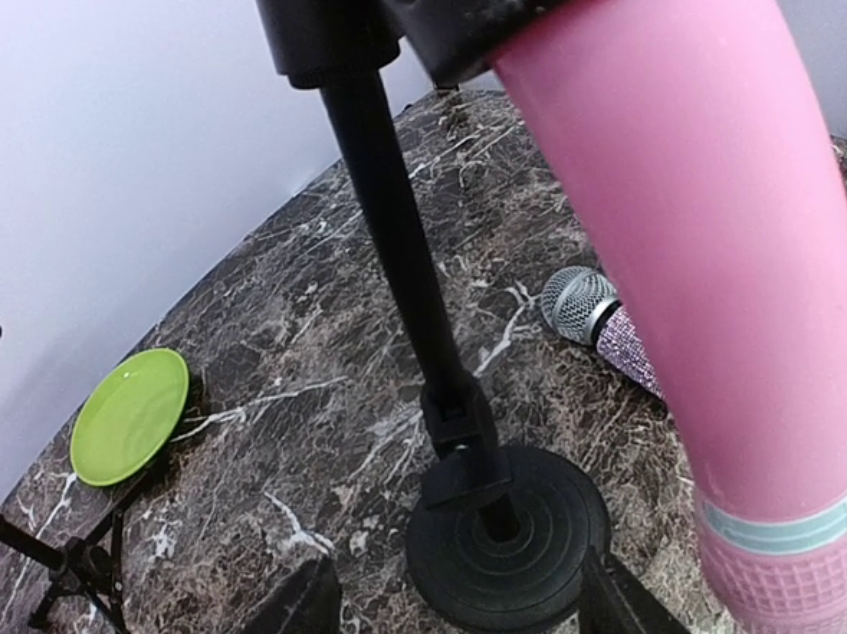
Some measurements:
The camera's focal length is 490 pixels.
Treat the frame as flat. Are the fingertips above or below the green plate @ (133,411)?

below

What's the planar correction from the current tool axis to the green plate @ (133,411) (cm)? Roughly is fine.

left 30 cm; down 15 cm

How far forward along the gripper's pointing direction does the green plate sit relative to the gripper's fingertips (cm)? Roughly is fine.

around 26 cm

